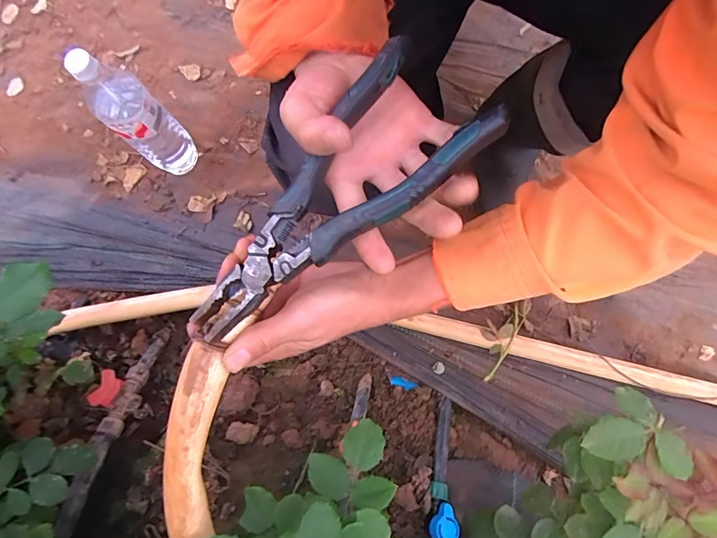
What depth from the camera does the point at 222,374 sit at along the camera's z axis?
0.271m

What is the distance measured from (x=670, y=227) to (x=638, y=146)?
55 mm

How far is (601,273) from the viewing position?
10.61 inches

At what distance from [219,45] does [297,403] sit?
619 millimetres

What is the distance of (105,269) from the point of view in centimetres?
61.9

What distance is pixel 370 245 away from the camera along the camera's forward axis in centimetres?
25.8

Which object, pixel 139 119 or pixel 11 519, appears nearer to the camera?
pixel 11 519

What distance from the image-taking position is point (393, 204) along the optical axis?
246 millimetres

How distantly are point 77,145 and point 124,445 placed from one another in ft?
1.650

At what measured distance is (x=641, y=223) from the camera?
240 mm

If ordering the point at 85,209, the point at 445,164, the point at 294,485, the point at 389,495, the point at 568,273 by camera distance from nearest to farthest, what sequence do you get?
the point at 445,164, the point at 568,273, the point at 389,495, the point at 294,485, the point at 85,209

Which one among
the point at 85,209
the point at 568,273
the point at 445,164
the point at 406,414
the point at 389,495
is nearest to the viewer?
the point at 445,164

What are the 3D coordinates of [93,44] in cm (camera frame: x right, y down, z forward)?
(-46.7, -39.6, 74.8)

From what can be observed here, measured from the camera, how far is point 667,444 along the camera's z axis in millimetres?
311

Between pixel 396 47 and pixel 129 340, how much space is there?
52.6cm

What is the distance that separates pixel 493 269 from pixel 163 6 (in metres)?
0.802

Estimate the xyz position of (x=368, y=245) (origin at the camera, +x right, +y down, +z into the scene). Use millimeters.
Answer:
(6, -14, 259)

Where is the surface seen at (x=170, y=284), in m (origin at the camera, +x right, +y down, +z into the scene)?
(-0.271, 0.022, 0.601)

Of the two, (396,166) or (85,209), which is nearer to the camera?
(396,166)

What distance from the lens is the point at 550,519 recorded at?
0.440 meters

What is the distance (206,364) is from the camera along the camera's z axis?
26.6 cm

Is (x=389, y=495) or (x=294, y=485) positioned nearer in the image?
(x=389, y=495)

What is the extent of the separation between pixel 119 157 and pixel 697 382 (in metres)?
0.946
